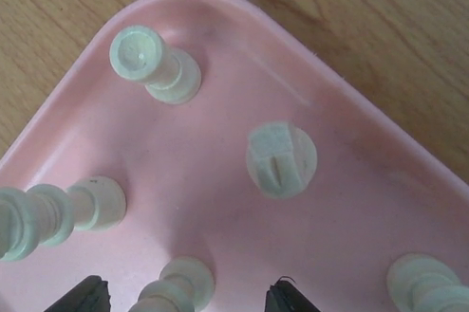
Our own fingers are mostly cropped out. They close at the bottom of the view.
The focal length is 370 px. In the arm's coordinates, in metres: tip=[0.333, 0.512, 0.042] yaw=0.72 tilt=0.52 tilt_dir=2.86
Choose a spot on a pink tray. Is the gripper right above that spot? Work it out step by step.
Pink tray: pixel (196, 188)
Spot straight below the gripper: (190, 299)
Error right in the image ≈ -0.005 m
Error up in the image ≈ 0.027 m
Image right, in the arm's axes = (cos(yaw), sin(yaw)) = (cos(0.72), sin(0.72)) = (0.752, 0.659)
Image up, in the arm's axes = (-sin(yaw), cos(yaw)) = (-0.659, 0.752)
Move = error right × image right + error up × image up = -0.005 × (0.752, 0.659) + 0.027 × (-0.659, 0.752) = (-0.022, 0.017) m
Goal = tip + move = (0.333, 0.512) + (-0.022, 0.017) = (0.311, 0.529) m
Length of the move = √((-0.022)² + 0.017²) = 0.028 m
Lined up (within 0.02 m)? 0.028 ≥ 0.02, so no
